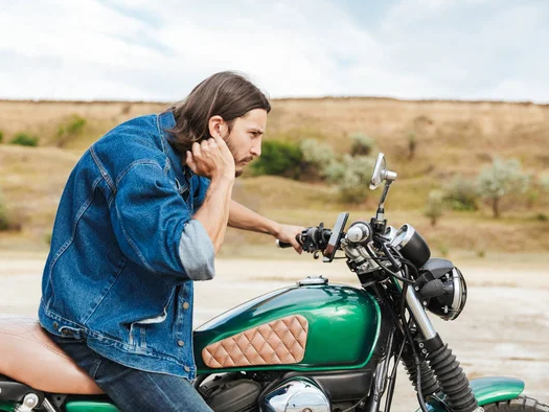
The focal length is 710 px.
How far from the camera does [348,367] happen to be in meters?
2.57

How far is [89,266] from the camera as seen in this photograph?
2.26m

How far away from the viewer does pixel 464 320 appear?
992 cm

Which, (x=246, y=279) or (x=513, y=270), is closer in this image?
(x=246, y=279)

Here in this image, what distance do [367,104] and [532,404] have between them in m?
67.3

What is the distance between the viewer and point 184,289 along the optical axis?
2405 millimetres

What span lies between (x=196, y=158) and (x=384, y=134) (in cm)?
6289

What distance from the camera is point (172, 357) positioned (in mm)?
2313

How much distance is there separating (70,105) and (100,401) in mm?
72200

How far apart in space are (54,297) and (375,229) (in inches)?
44.8

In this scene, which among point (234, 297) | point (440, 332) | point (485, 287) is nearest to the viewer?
point (440, 332)

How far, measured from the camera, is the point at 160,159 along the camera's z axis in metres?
2.28

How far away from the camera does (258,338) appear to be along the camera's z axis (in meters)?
2.48

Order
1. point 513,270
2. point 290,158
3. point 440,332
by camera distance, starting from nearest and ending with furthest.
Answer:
point 440,332 → point 513,270 → point 290,158

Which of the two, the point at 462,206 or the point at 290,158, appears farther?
the point at 290,158

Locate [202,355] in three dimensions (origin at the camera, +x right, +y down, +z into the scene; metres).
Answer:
(-0.25, 0.52, 2.50)

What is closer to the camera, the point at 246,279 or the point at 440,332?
the point at 440,332

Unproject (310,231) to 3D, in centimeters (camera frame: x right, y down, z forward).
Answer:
(14, 10, 289)

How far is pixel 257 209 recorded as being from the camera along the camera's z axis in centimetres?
4305

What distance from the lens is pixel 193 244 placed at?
2.11 m

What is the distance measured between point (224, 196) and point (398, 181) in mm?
50427

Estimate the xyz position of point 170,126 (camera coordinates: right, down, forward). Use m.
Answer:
(-0.36, -0.27, 2.44)

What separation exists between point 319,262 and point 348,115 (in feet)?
160
